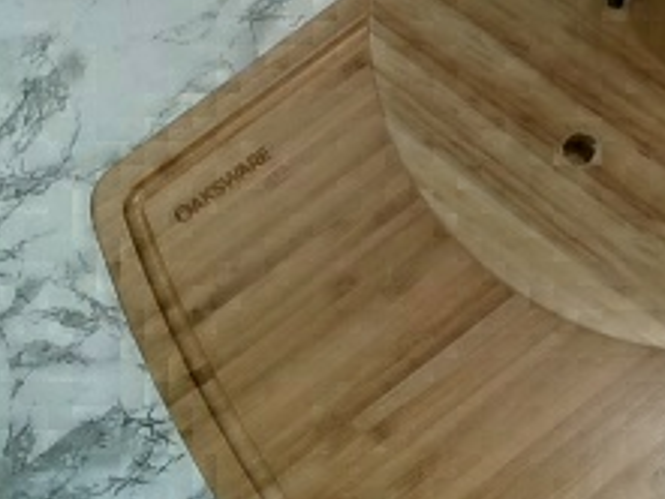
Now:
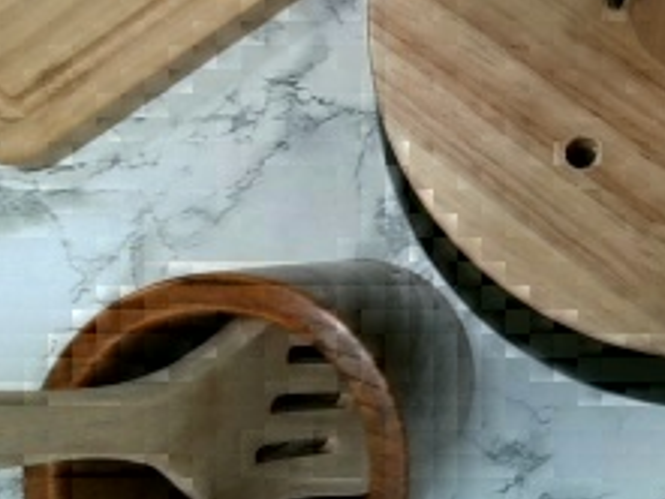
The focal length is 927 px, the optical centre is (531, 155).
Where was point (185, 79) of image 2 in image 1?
out of view
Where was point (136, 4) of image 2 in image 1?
out of view
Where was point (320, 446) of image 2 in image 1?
out of view
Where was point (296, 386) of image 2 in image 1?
out of view
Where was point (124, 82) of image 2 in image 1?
out of view
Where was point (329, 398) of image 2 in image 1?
out of view
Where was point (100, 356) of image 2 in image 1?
out of view
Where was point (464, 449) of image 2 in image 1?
out of view
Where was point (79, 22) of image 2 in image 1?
out of view
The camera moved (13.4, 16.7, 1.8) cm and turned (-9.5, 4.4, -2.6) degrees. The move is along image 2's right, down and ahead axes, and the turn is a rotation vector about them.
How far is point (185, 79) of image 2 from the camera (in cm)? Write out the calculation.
Match in image 1: out of view, so can't triangulate
Depth ≈ 37.2 cm
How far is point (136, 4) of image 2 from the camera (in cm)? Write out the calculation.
Match in image 1: out of view, so can't triangulate
Depth ≈ 35.6 cm
